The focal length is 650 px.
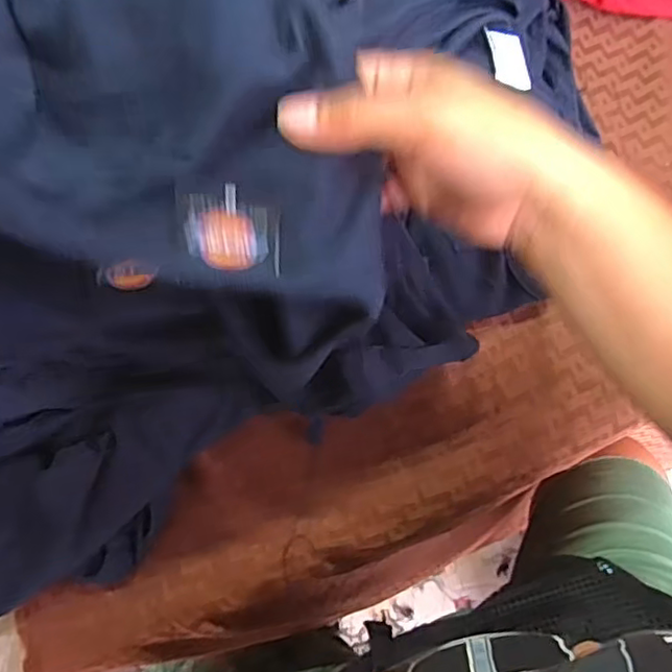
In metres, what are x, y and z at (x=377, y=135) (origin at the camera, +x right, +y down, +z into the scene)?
(0.018, -0.078, 0.260)

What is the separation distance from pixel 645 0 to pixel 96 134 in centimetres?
46.3

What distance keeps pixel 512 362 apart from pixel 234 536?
20.9 cm

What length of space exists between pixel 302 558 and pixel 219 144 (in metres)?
0.247

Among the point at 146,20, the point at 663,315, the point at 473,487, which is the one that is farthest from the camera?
the point at 473,487

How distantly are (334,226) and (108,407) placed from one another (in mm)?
212

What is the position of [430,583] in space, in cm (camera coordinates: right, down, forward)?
(15.5, 39.8, 100.3)

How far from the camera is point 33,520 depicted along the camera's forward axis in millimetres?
399

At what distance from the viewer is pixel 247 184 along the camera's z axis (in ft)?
0.909

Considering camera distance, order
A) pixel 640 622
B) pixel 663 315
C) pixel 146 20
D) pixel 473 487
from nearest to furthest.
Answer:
pixel 663 315 → pixel 146 20 → pixel 640 622 → pixel 473 487

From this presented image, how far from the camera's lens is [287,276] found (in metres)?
0.286

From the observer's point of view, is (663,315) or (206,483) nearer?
(663,315)

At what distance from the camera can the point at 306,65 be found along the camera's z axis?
0.273 m

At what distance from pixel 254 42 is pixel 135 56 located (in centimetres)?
5.1

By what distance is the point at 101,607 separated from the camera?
0.404 meters

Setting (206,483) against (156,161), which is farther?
(206,483)

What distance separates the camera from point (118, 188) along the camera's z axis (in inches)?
11.33

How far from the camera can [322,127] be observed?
0.265 m

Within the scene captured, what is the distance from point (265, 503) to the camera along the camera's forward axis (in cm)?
41.0

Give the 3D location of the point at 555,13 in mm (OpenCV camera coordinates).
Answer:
(169, -243, 483)

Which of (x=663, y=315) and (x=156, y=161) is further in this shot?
(x=156, y=161)

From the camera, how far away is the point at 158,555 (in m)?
0.410

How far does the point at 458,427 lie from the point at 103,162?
0.243m
